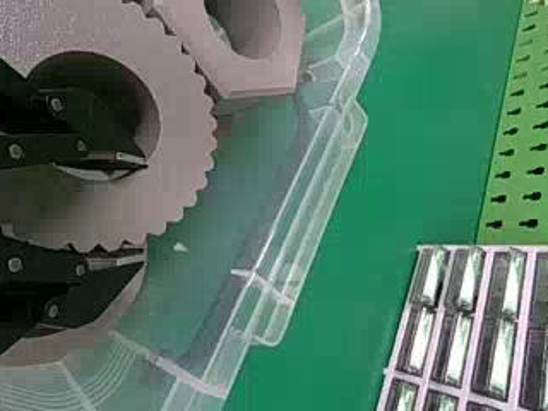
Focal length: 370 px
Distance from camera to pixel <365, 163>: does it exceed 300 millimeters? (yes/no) Yes
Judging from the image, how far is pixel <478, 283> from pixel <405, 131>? 204 millimeters
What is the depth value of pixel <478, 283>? 388 millimeters
